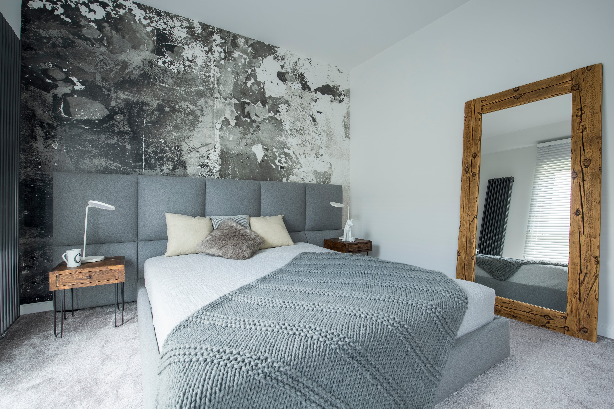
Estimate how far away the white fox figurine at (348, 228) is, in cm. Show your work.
Edges: (348, 218), (348, 241)
Real size: about 29.4 cm
Size in the image = 241 - 218 = 23 px
Focal length: about 290 px
Distance from the camera = focal length * real size / size in the image = 290 * 29.4 / 23 = 370.7 cm
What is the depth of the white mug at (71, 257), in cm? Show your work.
Edges: (62, 258), (81, 258)
Real size: about 14.4 cm
Size in the image = 81 - 62 = 19 px
Distance from the camera = focal length * real size / size in the image = 290 * 14.4 / 19 = 219.8 cm
